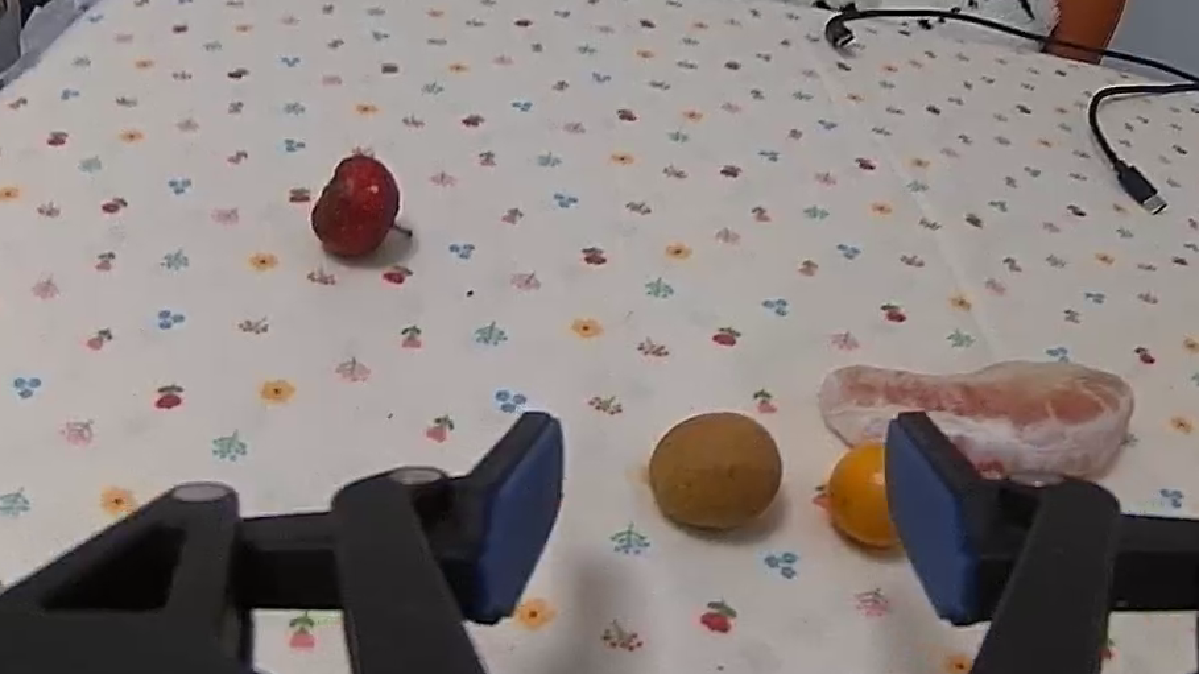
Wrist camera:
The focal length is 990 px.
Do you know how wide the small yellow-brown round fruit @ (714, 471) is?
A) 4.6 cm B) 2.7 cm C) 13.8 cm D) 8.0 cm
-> B)
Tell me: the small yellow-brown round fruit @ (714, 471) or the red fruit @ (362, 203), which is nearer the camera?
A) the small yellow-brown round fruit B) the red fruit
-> A)
